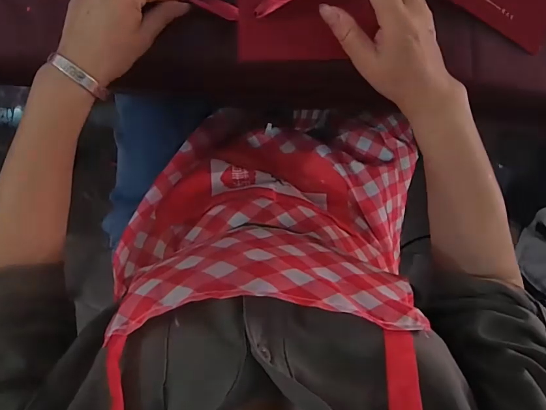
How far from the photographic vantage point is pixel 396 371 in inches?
8.08

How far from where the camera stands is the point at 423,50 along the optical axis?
10.77 inches

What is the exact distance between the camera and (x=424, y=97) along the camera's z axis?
292mm

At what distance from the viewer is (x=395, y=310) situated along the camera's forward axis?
246 mm

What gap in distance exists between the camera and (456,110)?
301 millimetres

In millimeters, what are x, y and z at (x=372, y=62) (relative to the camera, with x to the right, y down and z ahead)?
(79, -109, 290)

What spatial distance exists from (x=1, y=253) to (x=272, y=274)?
22.1cm

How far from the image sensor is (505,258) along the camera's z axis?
32.1 cm

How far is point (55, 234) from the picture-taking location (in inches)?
11.73

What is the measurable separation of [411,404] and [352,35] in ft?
0.848

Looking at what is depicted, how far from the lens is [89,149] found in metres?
1.204

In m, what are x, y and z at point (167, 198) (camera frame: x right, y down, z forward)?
(-0.118, -0.006, 0.439)

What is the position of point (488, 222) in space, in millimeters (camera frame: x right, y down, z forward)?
(187, 20, 313)

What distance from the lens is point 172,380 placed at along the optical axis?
198mm
